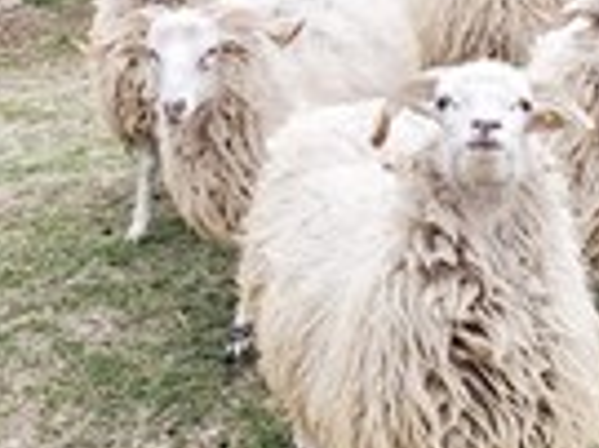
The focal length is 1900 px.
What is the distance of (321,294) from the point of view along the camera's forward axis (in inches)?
210

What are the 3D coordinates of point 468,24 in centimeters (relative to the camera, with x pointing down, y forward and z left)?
(-86, 813, -73)

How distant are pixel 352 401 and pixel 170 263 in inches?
118

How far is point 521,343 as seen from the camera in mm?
4990

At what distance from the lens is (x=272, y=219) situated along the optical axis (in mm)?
5966

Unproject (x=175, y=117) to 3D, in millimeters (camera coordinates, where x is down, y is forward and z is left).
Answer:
(-381, 6775, 442)

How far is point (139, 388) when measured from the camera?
6784 millimetres

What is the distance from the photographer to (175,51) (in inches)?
269

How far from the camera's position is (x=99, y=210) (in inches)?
342

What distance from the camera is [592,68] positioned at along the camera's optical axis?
6438mm

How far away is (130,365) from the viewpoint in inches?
274

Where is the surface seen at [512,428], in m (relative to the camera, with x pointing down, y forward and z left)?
(0.53, 4.98, -0.56)

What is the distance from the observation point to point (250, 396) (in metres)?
6.61

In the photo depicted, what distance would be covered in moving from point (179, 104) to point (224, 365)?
956 mm
